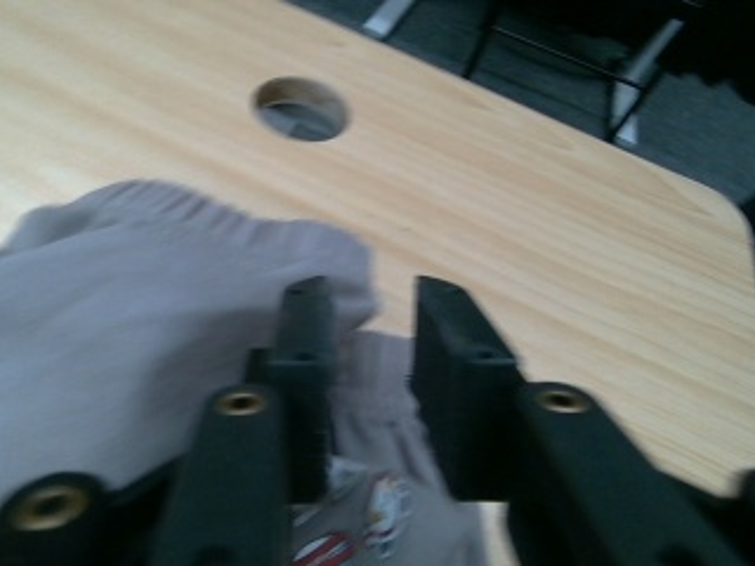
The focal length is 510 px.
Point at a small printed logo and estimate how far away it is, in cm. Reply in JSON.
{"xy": [390, 503], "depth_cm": 14.5}
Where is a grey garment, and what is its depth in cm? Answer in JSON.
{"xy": [29, 364], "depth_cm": 15.1}
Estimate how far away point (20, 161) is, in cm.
20.6
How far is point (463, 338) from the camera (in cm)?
7.9
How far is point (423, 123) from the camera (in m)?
0.276
